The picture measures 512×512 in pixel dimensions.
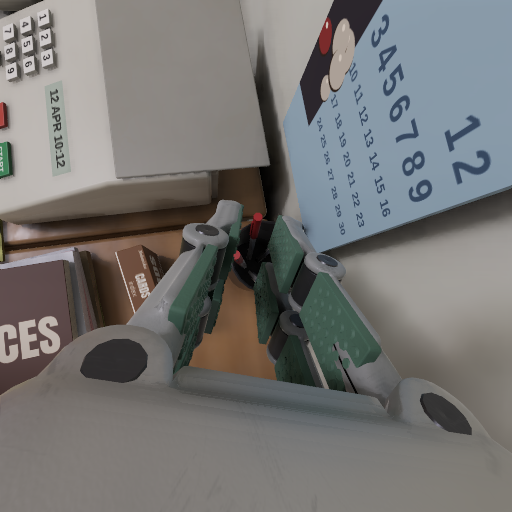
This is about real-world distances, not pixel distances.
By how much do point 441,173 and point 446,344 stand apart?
96mm

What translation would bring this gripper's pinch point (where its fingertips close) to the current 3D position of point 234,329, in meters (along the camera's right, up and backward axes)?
(-0.028, -0.102, -0.233)

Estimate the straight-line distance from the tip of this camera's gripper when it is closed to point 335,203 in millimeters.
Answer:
101

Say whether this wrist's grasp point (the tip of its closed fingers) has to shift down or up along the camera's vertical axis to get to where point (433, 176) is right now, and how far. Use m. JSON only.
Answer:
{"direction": "up", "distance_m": 0.040}

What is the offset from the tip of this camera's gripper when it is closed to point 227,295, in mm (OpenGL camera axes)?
(-38, -54, -238)

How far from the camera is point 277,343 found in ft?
0.35

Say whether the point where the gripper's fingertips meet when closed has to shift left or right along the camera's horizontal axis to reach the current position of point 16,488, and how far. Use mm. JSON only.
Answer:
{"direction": "left", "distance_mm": 17}

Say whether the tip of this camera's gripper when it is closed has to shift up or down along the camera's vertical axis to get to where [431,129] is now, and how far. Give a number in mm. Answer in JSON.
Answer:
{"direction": "up", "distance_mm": 59}

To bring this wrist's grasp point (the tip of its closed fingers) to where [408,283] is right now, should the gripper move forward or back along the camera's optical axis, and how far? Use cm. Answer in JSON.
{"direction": "forward", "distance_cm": 3.1}

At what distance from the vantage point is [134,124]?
272 mm

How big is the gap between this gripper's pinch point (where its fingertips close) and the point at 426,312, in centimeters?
11.2

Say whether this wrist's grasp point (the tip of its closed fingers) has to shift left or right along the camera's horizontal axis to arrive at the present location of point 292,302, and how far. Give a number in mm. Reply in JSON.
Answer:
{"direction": "right", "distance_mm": 18}

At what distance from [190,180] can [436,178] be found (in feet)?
0.79

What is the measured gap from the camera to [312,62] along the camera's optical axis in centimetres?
19.4

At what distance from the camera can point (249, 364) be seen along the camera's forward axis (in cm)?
35.9

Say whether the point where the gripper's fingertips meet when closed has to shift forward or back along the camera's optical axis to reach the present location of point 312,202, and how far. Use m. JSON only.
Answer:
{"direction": "forward", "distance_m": 0.102}

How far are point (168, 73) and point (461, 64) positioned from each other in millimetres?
297

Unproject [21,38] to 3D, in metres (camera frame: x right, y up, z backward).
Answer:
(-0.281, 0.261, -0.299)

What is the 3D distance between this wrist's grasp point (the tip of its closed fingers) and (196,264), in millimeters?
64

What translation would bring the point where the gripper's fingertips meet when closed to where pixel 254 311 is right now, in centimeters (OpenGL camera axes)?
(0.1, -7.8, -24.1)
